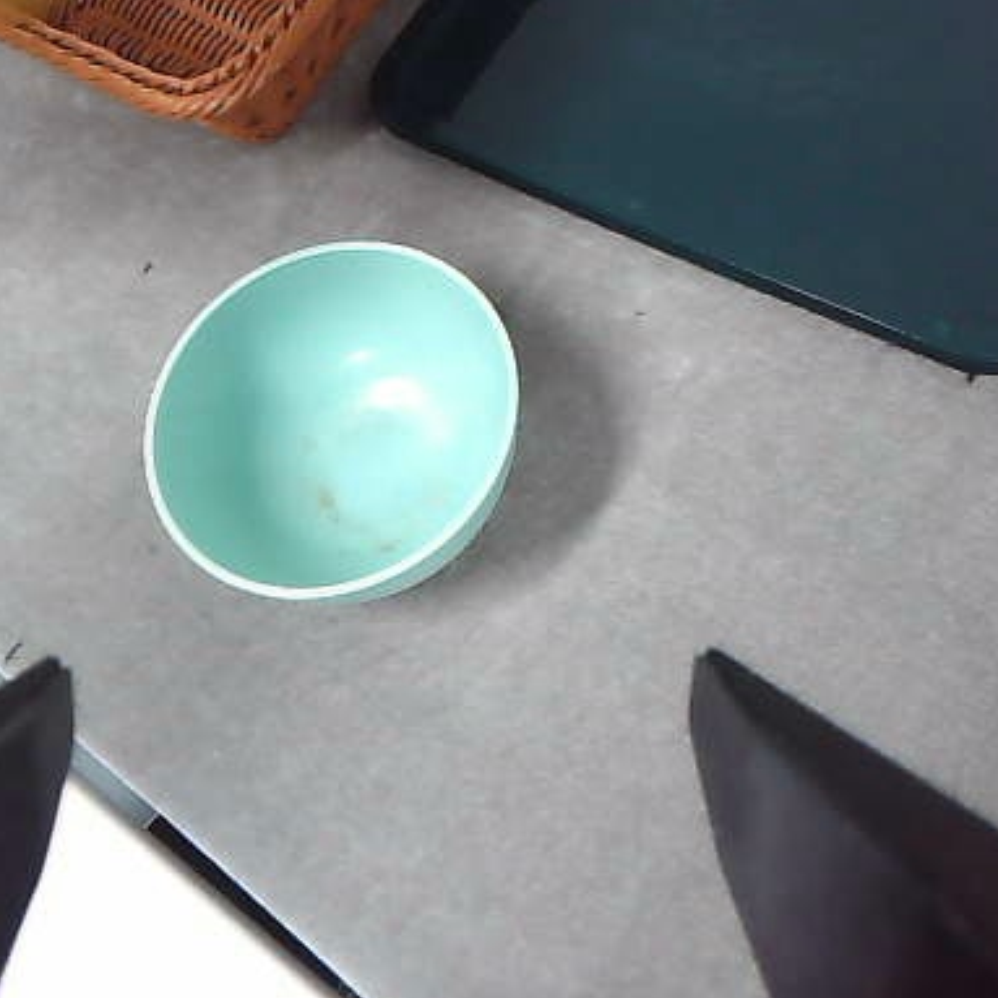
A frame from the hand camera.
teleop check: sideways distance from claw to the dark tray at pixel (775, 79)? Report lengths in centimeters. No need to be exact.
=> right: 14
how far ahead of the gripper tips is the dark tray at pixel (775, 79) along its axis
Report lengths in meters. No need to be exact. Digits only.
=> 0.33
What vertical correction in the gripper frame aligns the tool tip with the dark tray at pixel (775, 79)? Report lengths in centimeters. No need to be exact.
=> up: 3
